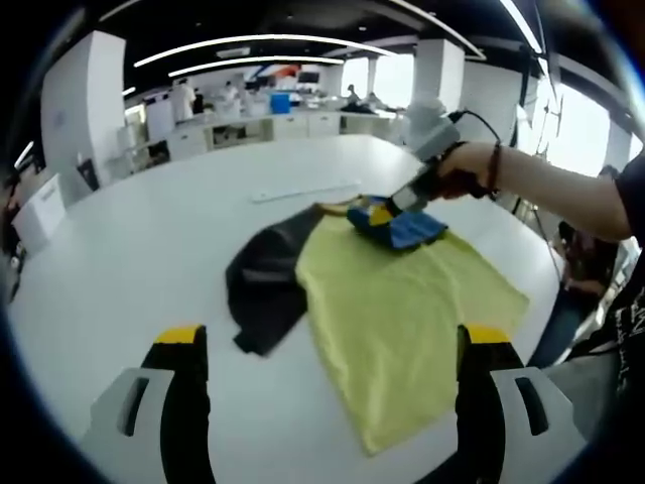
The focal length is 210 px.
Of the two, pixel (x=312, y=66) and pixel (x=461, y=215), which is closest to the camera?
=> Going with pixel (x=461, y=215).
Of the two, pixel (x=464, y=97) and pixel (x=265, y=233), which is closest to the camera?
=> Going with pixel (x=265, y=233).
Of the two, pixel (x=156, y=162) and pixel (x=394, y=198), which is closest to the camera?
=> Going with pixel (x=394, y=198).
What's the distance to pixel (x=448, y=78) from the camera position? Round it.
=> Maybe 289 cm.
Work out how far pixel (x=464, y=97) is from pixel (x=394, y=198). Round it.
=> 519 cm
